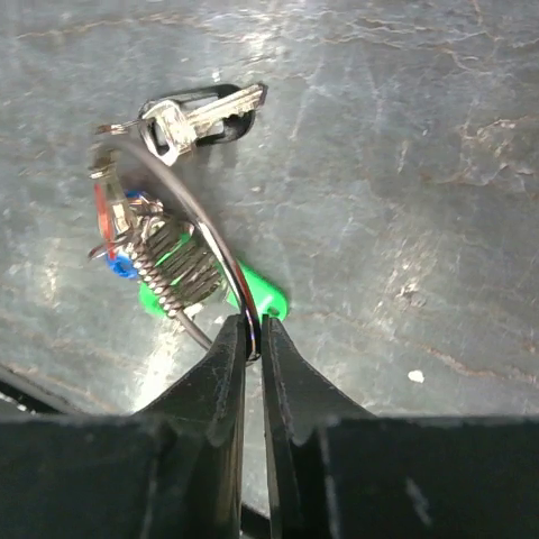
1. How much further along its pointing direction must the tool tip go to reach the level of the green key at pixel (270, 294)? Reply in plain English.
Something like 5.0 cm.
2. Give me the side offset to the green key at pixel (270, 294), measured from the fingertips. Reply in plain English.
0.7 cm right, roughly.
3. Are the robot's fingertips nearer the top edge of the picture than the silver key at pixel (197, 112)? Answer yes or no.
No.
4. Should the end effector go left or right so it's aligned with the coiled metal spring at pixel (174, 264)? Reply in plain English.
It's left for the coiled metal spring at pixel (174, 264).
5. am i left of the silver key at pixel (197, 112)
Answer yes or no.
no
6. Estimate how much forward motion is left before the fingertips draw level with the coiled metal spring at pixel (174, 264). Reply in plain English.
4.5 cm along the approach axis.
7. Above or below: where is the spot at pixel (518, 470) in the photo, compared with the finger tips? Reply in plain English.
The spot at pixel (518, 470) appears below the finger tips in the photo.
